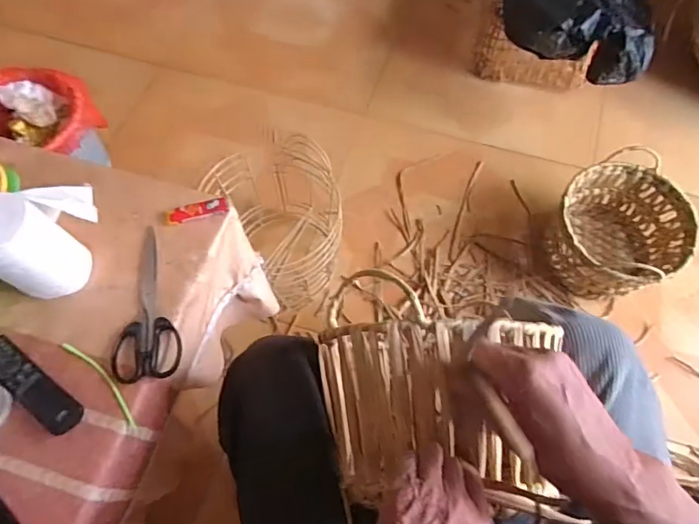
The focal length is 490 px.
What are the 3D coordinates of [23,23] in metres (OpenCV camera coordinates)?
(-0.936, -0.685, 1.446)

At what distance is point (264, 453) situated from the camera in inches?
20.13

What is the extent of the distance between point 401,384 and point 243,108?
1009 millimetres

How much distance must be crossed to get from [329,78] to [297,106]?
12.0cm

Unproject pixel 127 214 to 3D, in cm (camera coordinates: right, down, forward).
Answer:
(-29.1, -6.3, 65.4)

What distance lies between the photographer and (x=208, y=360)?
69.1 centimetres

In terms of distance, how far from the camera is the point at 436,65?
50.75 inches

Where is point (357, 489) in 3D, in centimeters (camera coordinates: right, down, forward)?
(0.8, 21.3, 45.7)

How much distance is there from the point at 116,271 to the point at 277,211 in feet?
1.62

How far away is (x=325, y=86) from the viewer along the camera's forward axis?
4.238ft

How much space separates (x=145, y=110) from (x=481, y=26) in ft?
3.04

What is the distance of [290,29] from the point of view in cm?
136.0

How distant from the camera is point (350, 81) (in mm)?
1289

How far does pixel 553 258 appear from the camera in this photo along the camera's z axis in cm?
103.5

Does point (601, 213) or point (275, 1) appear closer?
point (601, 213)

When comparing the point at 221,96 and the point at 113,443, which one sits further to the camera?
the point at 221,96

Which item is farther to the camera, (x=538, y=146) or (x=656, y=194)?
(x=538, y=146)

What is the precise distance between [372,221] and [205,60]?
656 mm

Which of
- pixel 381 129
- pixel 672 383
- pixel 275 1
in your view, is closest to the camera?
pixel 672 383

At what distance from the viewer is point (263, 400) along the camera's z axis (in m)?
0.53

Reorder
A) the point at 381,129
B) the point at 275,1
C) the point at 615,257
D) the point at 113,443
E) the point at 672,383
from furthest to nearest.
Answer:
the point at 275,1
the point at 381,129
the point at 615,257
the point at 672,383
the point at 113,443

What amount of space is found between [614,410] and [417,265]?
2.031 feet

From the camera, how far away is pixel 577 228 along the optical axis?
109.6cm
